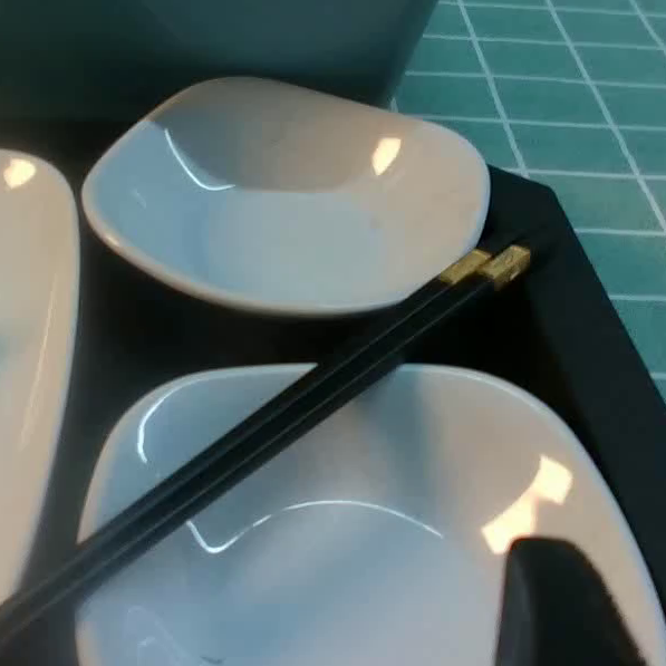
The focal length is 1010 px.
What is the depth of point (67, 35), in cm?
36.1
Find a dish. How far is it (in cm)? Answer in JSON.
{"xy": [285, 196], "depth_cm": 37.4}
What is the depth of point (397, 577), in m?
0.253
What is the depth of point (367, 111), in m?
0.376
